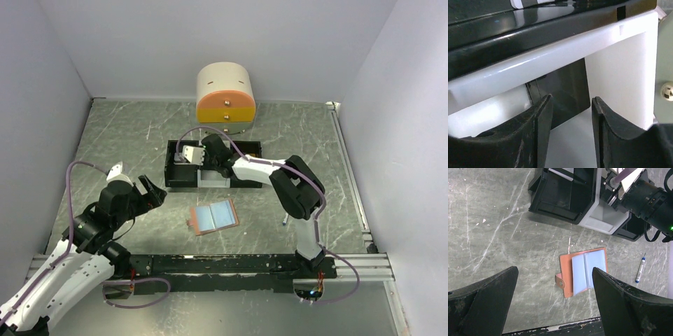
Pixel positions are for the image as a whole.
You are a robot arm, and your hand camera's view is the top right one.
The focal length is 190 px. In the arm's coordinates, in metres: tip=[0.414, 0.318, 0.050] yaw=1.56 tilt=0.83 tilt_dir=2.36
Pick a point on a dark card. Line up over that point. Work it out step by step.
Dark card: pixel (559, 92)
Spot straight below the gripper: (553, 85)
Gap right in the picture ~ 0.005 m
Gap up in the picture ~ -0.008 m
Picture right, in the arm's axes = (cos(yaw), sin(yaw)) = (cos(1.56), sin(1.56)) = (0.011, 1.000)
Picture up, in the arm's axes = (-sin(yaw), cos(yaw)) = (-1.000, 0.011)
Move = gap right * picture right + gap up * picture up = 0.005 * (0.011, 1.000) + (-0.008) * (-1.000, 0.011) = (0.008, 0.005) m
Goal = tip + move = (0.414, 0.318) + (0.008, 0.005) = (0.422, 0.323) m
Length of the move = sqrt(0.008**2 + 0.005**2) = 0.009 m
Lined up before the move (within 0.02 m)? 0.009 < 0.02, so yes
